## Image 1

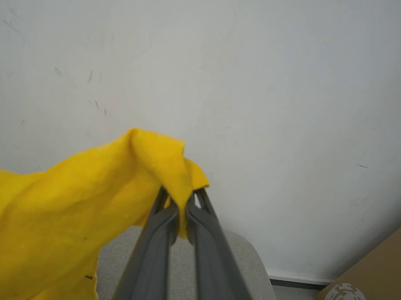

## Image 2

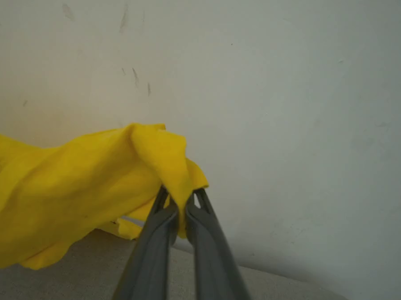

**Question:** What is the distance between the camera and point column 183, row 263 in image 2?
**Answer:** 31.7 cm

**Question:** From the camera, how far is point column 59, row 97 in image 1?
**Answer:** 43.3 cm

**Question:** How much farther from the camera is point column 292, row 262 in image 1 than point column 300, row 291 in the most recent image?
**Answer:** 45.9 cm

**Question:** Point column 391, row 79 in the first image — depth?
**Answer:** 46.7 cm

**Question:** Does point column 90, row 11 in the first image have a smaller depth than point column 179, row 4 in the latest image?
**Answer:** No

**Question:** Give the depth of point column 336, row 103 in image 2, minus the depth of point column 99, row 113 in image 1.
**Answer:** -21.4 cm

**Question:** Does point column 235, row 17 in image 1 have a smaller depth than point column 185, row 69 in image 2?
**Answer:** No

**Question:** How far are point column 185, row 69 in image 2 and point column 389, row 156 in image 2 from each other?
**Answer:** 26.0 cm

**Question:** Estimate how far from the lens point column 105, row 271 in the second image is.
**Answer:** 26.6 cm

